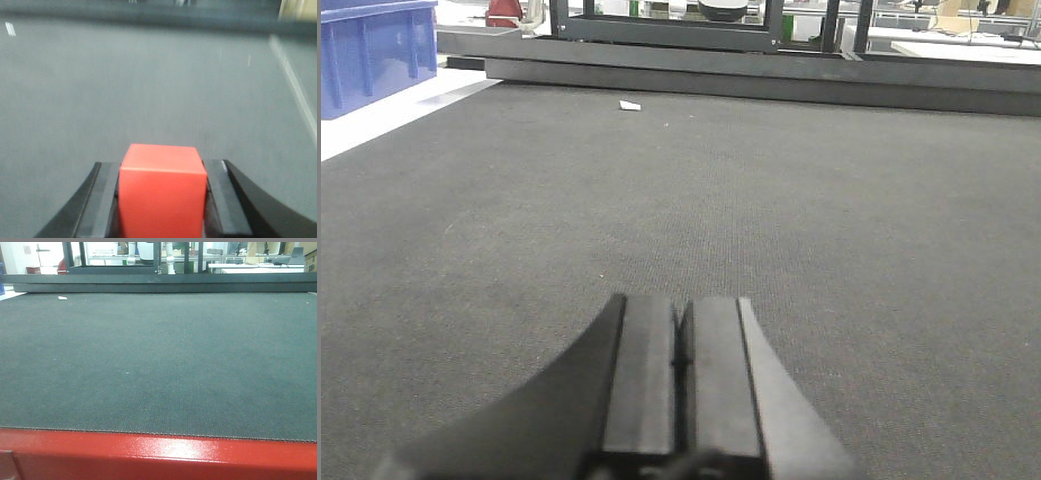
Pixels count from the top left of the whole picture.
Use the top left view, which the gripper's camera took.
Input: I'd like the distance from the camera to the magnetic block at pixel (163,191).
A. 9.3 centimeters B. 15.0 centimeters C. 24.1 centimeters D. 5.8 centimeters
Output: A
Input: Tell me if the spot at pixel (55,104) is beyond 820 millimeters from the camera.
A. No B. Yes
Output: A
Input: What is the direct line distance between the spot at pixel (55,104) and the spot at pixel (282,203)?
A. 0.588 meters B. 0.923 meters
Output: A
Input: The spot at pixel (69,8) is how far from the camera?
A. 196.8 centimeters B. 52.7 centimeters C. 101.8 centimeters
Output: C
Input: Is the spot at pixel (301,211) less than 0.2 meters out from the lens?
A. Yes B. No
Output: B
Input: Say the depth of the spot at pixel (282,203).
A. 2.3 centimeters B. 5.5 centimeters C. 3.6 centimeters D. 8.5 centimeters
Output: D
